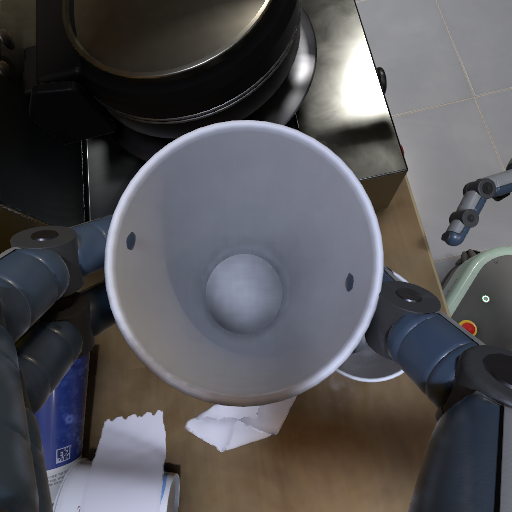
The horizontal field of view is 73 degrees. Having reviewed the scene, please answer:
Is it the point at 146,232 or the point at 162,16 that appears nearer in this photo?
the point at 146,232

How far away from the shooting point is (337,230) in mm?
136

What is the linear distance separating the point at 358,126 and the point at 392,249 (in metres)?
0.160

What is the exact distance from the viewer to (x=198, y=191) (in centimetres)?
14.6

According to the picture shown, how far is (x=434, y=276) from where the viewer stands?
41.7cm

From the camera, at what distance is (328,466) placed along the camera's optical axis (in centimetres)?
38.7

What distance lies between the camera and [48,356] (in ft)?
0.297

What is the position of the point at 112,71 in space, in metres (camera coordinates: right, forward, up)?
(-0.107, 0.259, 0.138)

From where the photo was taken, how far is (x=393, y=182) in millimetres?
358

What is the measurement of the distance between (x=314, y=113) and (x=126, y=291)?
0.321 metres

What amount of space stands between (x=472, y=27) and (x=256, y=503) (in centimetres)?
183.6

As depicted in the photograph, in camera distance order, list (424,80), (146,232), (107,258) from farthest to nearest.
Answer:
(424,80) > (146,232) > (107,258)

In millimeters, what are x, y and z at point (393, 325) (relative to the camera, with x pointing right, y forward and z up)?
(40, 100, -20)

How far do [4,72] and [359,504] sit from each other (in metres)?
0.545

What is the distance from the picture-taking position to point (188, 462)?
0.411 metres

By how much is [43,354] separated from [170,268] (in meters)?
0.078

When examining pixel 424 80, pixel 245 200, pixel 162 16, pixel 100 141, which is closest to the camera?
pixel 245 200

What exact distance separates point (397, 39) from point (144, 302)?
176.3 cm

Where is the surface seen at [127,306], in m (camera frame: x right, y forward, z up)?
(-0.040, 0.108, -0.016)

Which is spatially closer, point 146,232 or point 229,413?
point 146,232

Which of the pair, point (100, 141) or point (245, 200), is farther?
point (100, 141)

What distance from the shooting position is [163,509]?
35.3cm

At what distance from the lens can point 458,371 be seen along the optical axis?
8.0 cm
